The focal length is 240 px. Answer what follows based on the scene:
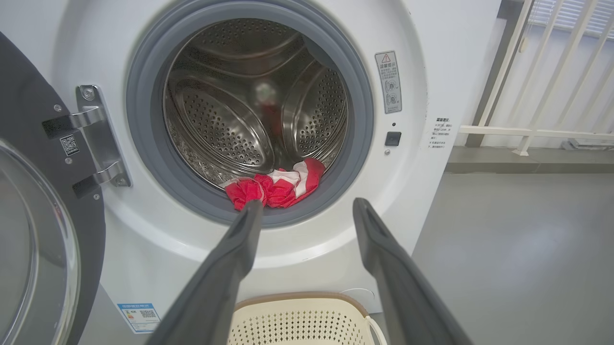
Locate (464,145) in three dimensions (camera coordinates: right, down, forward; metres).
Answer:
(0.965, -0.130, 1.398)

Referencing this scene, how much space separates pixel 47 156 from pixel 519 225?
127.0 centimetres

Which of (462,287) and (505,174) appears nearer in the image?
(462,287)

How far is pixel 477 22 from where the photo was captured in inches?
10.43

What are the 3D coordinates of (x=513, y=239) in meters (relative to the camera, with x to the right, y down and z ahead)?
(0.726, 0.258, 0.786)

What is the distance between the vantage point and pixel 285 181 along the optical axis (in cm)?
42.5

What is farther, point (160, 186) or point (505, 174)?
point (505, 174)

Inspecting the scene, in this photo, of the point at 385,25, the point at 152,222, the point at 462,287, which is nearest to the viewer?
the point at 385,25

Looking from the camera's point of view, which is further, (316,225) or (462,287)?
(462,287)

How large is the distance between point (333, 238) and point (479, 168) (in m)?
1.227

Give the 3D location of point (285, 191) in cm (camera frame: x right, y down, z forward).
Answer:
(-3.8, 4.5, 41.3)

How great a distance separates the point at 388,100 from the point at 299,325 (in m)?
0.462

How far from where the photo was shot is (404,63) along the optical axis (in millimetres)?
292

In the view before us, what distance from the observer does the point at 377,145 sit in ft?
1.139

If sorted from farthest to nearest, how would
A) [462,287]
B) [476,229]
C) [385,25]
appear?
[476,229], [462,287], [385,25]

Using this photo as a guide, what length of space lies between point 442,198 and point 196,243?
998 millimetres

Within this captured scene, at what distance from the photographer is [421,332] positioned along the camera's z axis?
5.1 cm

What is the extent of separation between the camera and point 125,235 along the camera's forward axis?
34.2 cm

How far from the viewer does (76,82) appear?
0.828 feet

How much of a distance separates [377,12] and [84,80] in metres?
0.346

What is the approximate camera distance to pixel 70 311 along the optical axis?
18.1 cm

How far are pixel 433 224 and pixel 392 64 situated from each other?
753 millimetres

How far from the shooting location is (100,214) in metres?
0.279
